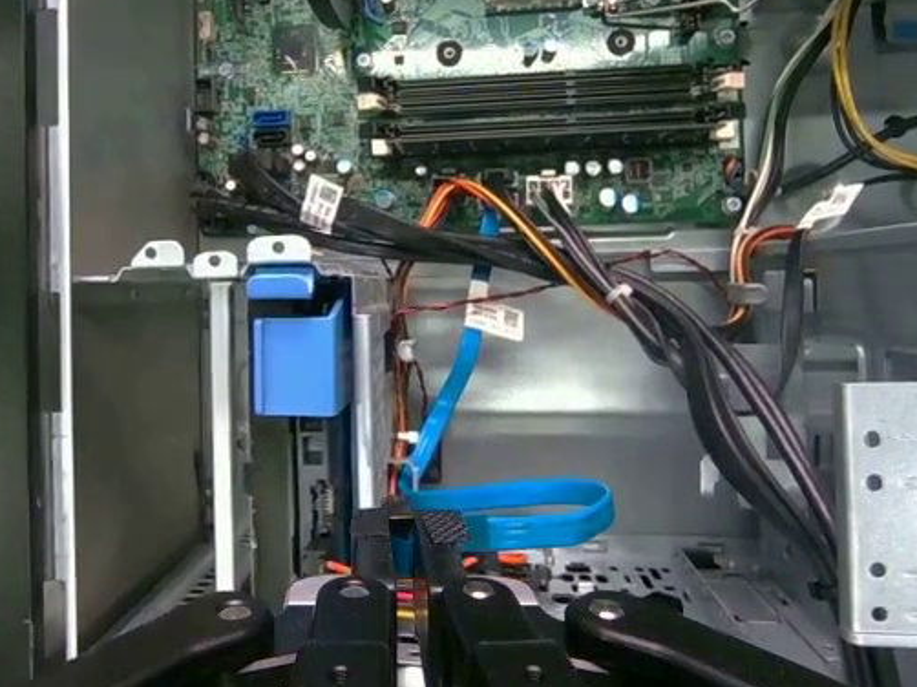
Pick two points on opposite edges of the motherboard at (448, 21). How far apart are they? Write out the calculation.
Real size ≈ 24.6 cm
Edges: (198, 21), (740, 21)
Size in the image = 740 - 198 = 542 px
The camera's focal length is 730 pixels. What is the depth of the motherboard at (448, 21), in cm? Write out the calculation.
Distance from the camera = focal length × real size / size in the image = 730 × 24.6 / 542 = 33.1 cm
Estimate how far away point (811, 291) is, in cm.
25.2
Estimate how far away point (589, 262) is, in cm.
26.6
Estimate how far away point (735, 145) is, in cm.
31.1
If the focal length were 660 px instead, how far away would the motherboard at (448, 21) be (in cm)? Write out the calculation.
Distance from the camera = focal length × real size / size in the image = 660 × 24.6 / 542 = 30.0 cm
